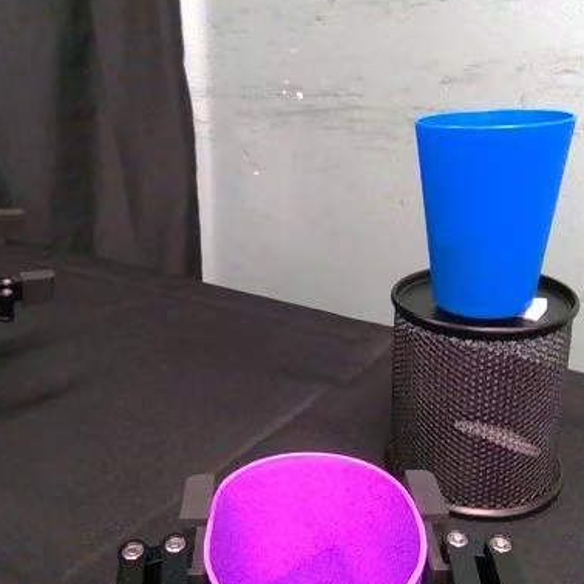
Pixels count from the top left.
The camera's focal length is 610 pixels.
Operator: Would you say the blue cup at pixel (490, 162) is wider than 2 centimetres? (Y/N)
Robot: Y
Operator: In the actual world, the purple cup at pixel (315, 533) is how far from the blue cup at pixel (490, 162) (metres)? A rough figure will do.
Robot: 0.15 metres
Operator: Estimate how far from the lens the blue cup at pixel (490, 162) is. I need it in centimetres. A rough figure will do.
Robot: 23 centimetres
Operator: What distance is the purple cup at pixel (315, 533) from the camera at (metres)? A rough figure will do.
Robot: 0.17 metres
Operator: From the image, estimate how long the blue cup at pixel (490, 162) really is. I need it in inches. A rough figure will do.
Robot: 4 inches
